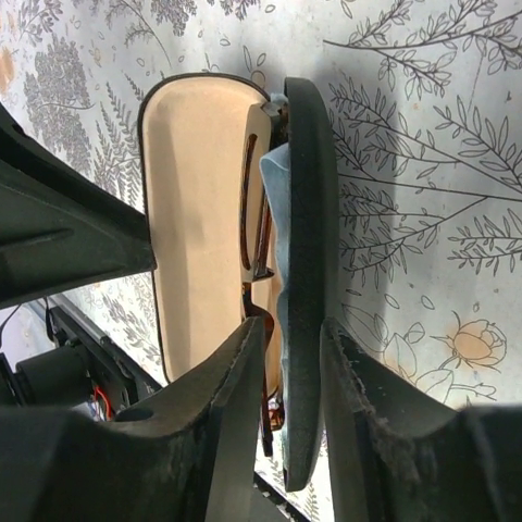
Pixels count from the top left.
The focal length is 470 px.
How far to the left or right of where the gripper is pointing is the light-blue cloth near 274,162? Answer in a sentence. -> Seen from the wrist camera, the light-blue cloth near 274,162 is offset from the fingertips by 0.2 in to the left.
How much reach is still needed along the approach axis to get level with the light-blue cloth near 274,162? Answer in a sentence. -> Looking down the gripper's axis, the fingertips are behind the light-blue cloth near 274,162 by 1.7 in.
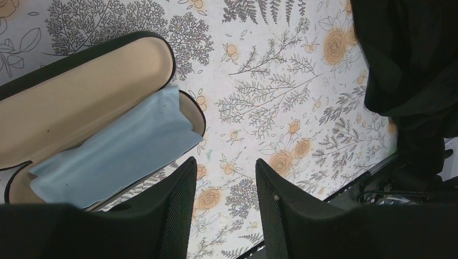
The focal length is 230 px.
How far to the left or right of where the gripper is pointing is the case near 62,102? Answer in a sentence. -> Seen from the wrist camera, the case near 62,102 is offset from the fingertips by 5.2 in to the left.
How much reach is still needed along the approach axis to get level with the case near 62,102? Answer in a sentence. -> Looking down the gripper's axis, the fingertips are behind the case near 62,102 by 2.2 in.
